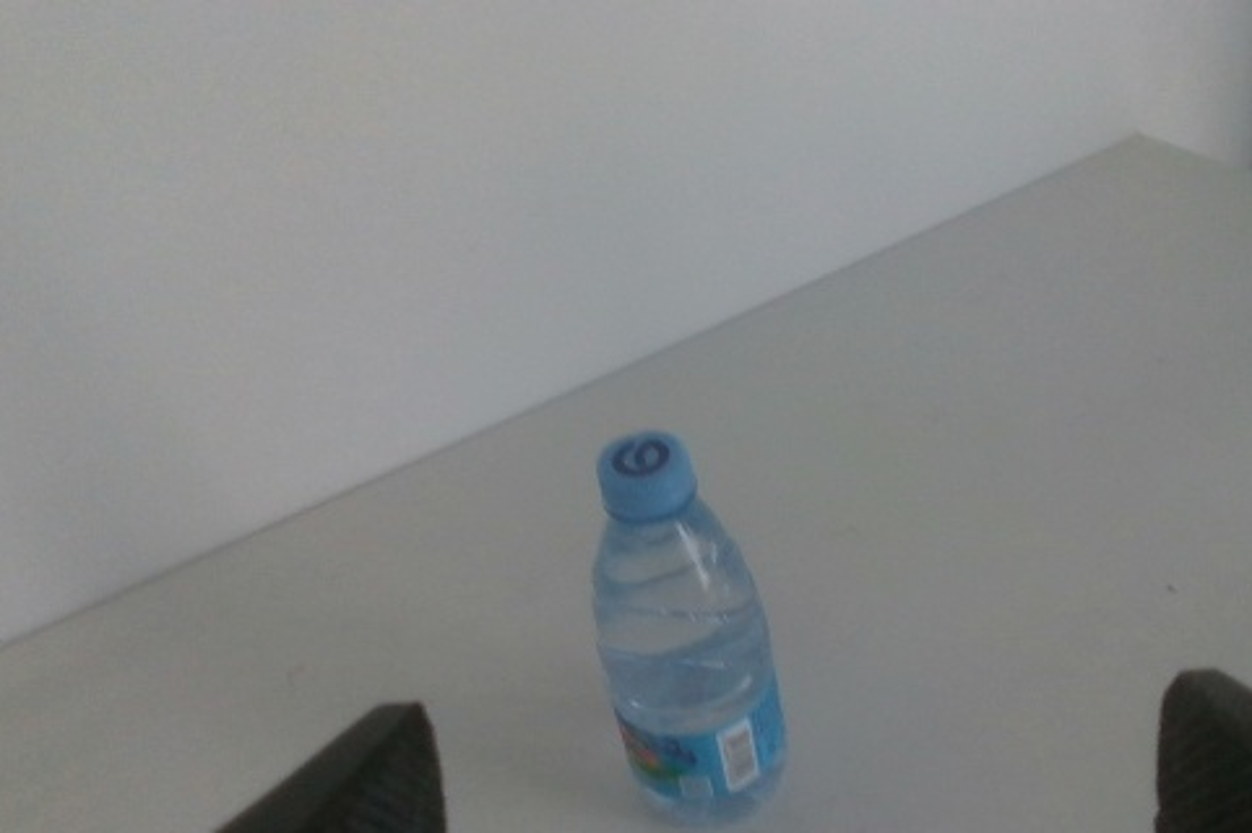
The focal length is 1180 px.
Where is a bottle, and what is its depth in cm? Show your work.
Location: (678, 607)
Opposite edges: (600, 647), (762, 607)
Span in pixels = √((762 - 600)² + (647 - 607)²) = 167 px
Actual span ≈ 6.0 cm
Distance = focal length · actual span / span in pixels = 1180 · 6.0 / 167 = 42.4 cm
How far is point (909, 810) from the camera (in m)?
0.458
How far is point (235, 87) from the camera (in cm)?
53.7
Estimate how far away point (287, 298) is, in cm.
59.6
